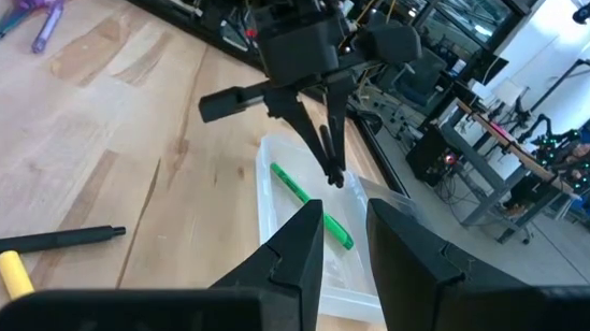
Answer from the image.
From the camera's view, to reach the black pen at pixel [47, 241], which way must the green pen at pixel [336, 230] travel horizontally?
left
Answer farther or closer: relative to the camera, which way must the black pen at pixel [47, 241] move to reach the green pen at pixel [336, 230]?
farther
